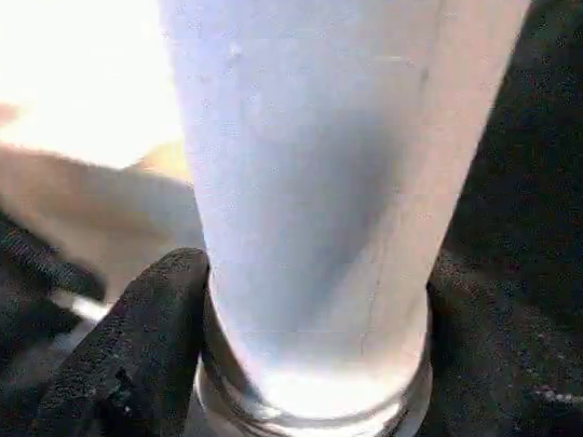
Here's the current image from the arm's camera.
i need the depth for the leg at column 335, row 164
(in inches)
About 2 inches from the camera.
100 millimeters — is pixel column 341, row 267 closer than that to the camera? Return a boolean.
True
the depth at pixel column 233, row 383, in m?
The depth is 0.08 meters.
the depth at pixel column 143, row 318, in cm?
7 centimeters, roughly.
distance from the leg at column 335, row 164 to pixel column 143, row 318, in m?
~0.04 meters
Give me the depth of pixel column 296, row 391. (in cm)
Around 8 centimeters.
